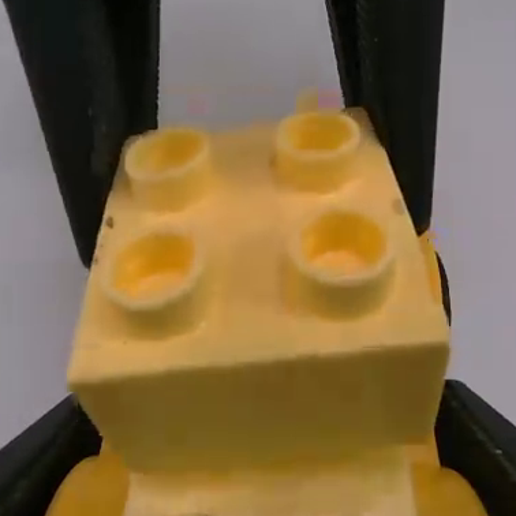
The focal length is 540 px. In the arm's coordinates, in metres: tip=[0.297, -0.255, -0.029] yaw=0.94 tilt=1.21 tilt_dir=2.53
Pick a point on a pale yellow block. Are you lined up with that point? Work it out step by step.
Pale yellow block: at (326, 503)
Where the gripper would land if lowered straight down: (266, 415)
Error right in the image ≈ 0.008 m
Error up in the image ≈ -0.021 m
Image right, in the arm's axes = (cos(yaw), sin(yaw)) = (cos(0.94), sin(0.94)) = (0.590, 0.808)
Image up, in the arm's axes = (-sin(yaw), cos(yaw)) = (-0.808, 0.590)
Move = error right × image right + error up × image up = 0.008 × (0.590, 0.808) + (-0.021) × (-0.808, 0.590) = (0.022, -0.006) m
Target = tip + move = (0.297, -0.255) + (0.022, -0.006) = (0.319, -0.261) m
Length of the move = √(0.022² + (-0.006)²) = 0.023 m
Lined up (within 0.02 m)? 0.023 ≥ 0.02, so no
